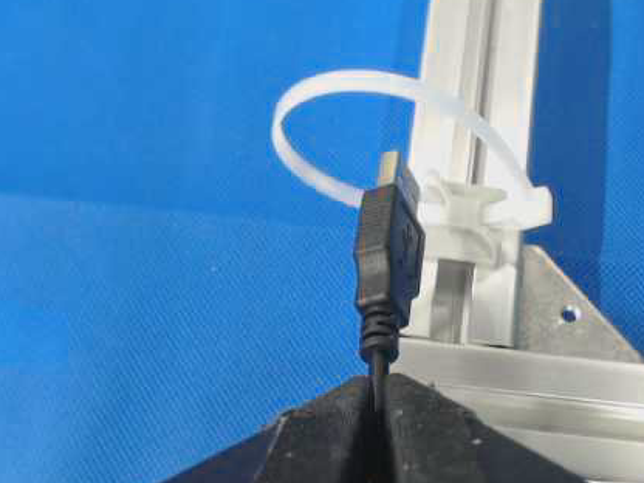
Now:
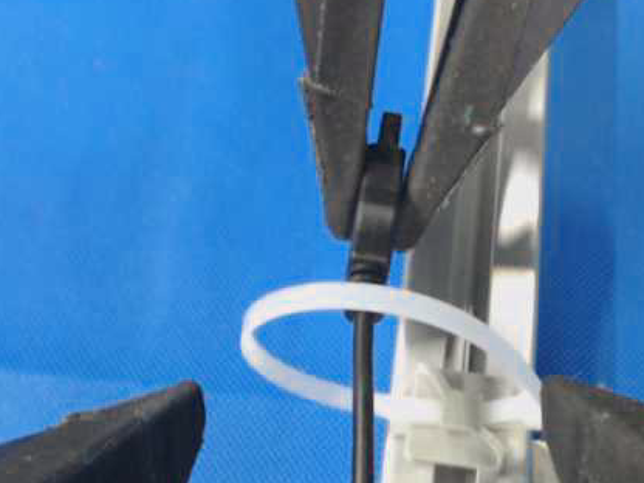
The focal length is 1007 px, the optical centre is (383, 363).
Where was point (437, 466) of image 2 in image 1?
[441, 261]
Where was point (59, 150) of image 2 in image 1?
[110, 16]
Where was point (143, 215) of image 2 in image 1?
[185, 72]
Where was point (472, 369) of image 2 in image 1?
[474, 184]
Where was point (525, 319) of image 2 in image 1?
[521, 143]
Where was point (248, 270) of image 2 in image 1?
hidden
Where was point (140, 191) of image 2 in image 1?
[182, 51]
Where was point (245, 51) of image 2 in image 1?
out of view
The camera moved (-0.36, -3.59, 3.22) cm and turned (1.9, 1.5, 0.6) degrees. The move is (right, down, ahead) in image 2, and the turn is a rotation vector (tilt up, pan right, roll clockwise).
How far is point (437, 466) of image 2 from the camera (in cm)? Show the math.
Match in image 1: (441, 261)
Lens distortion: small
Corrected for the turn = (441, 261) rotated by (-1.9, -1.5, -0.6) degrees = (414, 294)
Disparity in y = 294 − 466 = -172 px
Pixels from centre = 294 − 363 = -69 px
Depth = (focal length × move down − pixels from centre × move ahead) ÷ disparity = (1007 × (-3.59) − (-69) × 3.22) ÷ (-172) = (-3615.13 − (-222.18)) ÷ (-172) = -3392.95 ÷ (-172) = 19.7 cm
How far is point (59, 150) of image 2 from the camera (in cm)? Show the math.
Match in image 1: (110, 16)
Lens distortion: small
Corrected for the turn = (110, 16) rotated by (-1.9, -1.5, -0.6) degrees = (81, 54)
Disparity in y = 54 − 150 = -96 px
Pixels from centre = 54 − 363 = -309 px
Depth = (focal length × move down − pixels from centre × move ahead) ÷ disparity = (1007 × (-3.59) − (-309) × 3.22) ÷ (-96) = (-3615.13 − (-994.98)) ÷ (-96) = -2620.15 ÷ (-96) = 27.3 cm
